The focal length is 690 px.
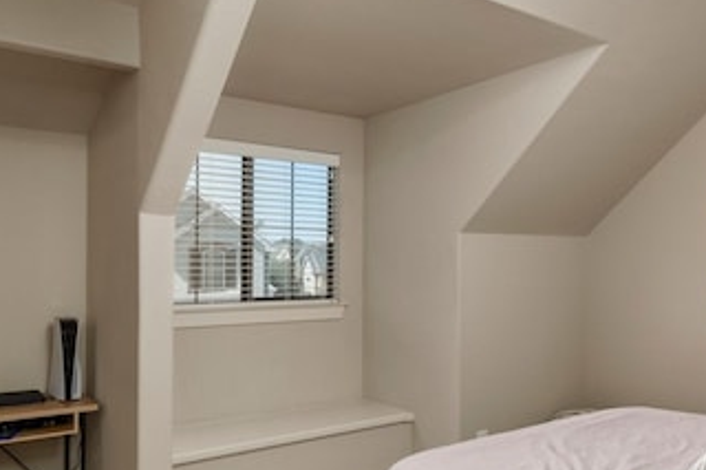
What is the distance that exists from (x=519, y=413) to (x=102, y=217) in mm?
2424

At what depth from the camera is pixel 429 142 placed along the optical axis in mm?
3947

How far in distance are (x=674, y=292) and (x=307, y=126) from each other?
239 cm

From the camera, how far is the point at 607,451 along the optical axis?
7.50ft

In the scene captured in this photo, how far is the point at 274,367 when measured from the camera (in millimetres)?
4182

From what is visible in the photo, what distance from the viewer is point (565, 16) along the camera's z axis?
265 cm

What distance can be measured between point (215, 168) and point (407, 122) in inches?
43.9

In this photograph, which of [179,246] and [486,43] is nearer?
[486,43]

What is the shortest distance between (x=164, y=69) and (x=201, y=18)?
0.42 m

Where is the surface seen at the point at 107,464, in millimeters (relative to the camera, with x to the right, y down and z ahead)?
(-1036, 1003, 3210)

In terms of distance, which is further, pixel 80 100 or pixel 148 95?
pixel 80 100

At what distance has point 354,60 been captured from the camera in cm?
333

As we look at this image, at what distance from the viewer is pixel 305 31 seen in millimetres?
2986

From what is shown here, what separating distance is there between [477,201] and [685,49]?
126 centimetres

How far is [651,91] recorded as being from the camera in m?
3.24

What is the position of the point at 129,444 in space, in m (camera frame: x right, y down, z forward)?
(-0.86, 0.84, 2.93)

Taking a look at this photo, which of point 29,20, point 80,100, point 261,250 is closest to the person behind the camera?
point 29,20

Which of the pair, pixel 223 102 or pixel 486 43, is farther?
pixel 223 102

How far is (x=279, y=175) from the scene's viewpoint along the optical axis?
426cm

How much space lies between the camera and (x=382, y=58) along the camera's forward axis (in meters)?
3.28

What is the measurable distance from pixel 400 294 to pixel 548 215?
1.00 m

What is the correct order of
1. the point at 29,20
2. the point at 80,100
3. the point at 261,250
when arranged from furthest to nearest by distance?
1. the point at 261,250
2. the point at 80,100
3. the point at 29,20

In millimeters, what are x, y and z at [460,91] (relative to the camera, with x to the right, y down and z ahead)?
(593, -776, 3714)
